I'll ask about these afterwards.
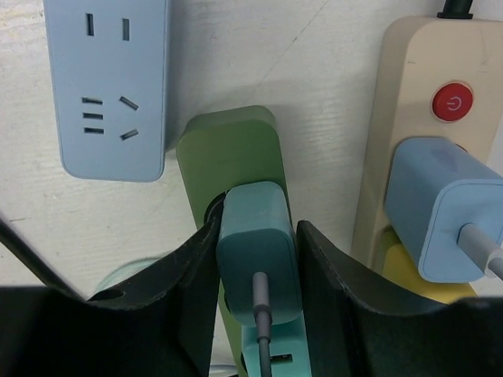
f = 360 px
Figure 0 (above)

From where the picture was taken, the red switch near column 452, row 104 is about 145 millimeters away.
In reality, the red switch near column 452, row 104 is 16 millimeters wide.
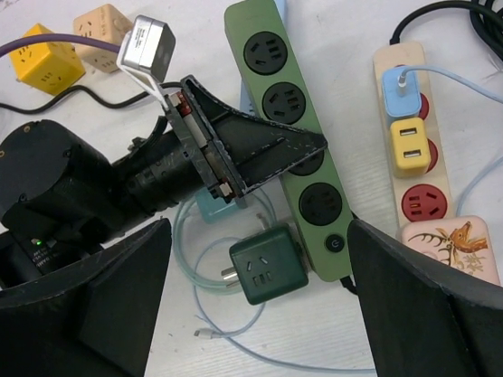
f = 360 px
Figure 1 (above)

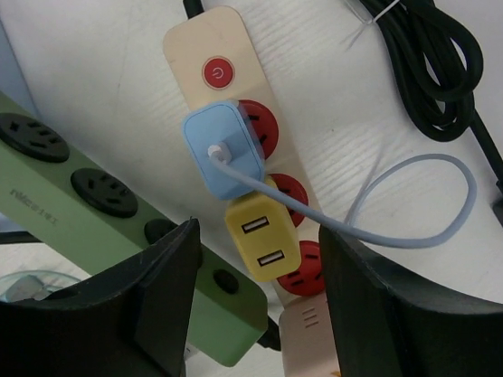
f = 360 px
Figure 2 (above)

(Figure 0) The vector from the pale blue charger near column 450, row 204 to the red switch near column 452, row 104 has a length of 51 millimeters.
